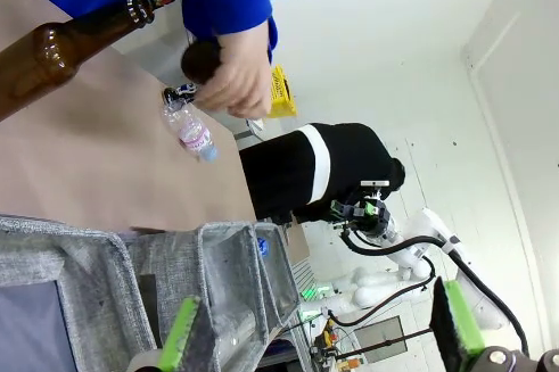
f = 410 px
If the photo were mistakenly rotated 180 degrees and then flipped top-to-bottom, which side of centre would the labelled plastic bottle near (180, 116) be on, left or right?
right
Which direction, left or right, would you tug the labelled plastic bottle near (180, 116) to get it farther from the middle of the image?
left
